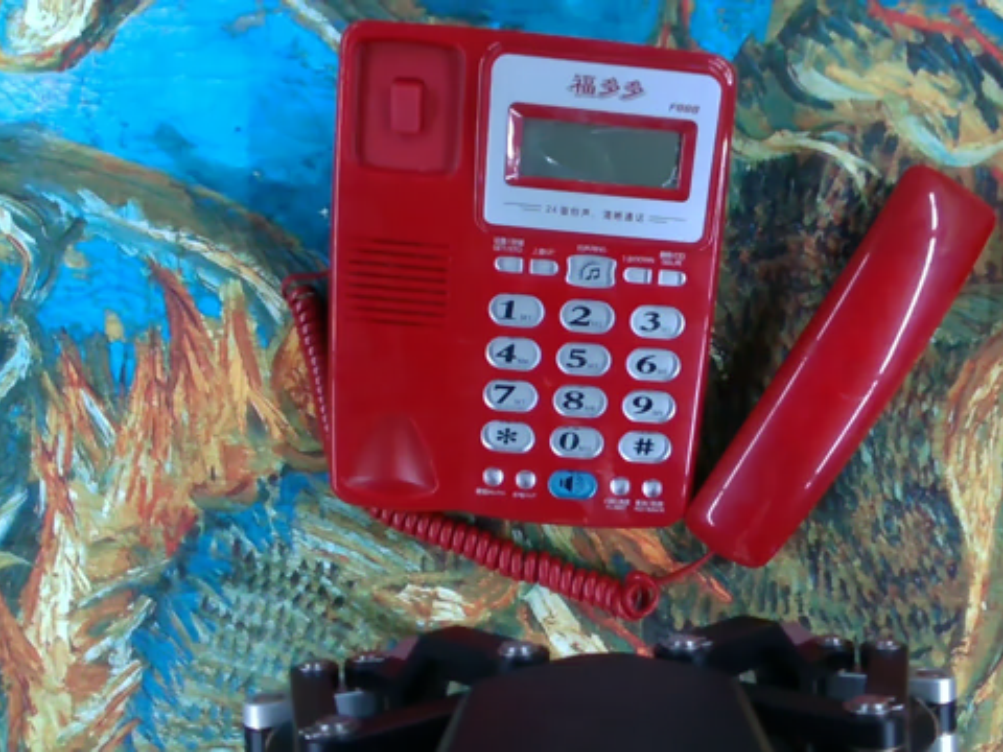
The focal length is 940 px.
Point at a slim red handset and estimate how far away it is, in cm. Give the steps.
Position in the image: (861, 343)
Opposite edges: (723, 555), (961, 189)
Size in the image = √((961 - 723)² + (555 - 189)²) = 437 px
Real size ≈ 19.1 cm
Distance from the camera = focal length · real size / size in the image = 940 · 19.1 / 437 = 41.1 cm
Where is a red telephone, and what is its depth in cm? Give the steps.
Position in the image: (508, 362)
Opposite edges: (488, 565), (701, 54)
Size in the image = √((701 - 488)² + (565 - 54)²) = 554 px
Real size ≈ 24.1 cm
Distance from the camera = focal length · real size / size in the image = 940 · 24.1 / 554 = 40.9 cm
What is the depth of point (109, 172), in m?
0.44
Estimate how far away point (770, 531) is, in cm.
42.0
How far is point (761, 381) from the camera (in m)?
0.44
